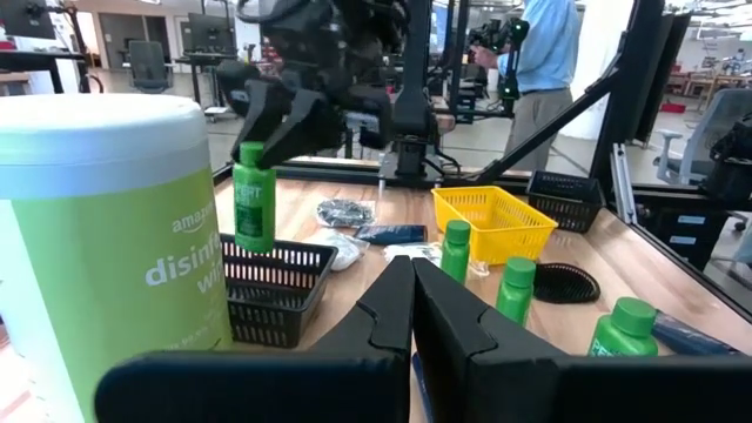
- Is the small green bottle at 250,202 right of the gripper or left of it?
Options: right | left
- left
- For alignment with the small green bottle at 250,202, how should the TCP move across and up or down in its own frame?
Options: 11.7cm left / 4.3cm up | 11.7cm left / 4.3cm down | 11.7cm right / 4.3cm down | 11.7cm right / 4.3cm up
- 11.7cm left / 4.3cm down
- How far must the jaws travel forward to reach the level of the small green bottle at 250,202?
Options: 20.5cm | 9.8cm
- 20.5cm
